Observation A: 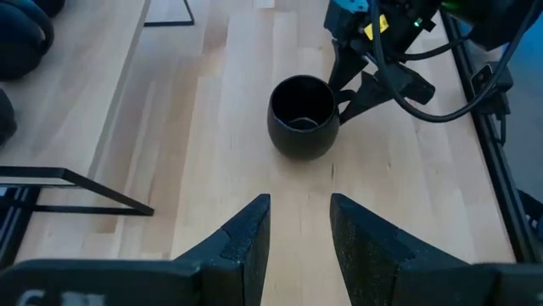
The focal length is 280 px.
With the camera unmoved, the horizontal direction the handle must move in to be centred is right.
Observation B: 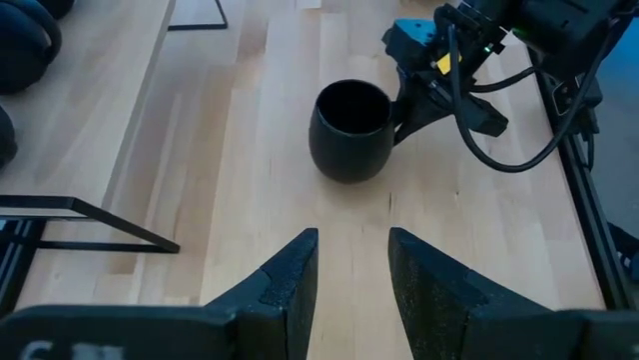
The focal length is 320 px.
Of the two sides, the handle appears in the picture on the left.
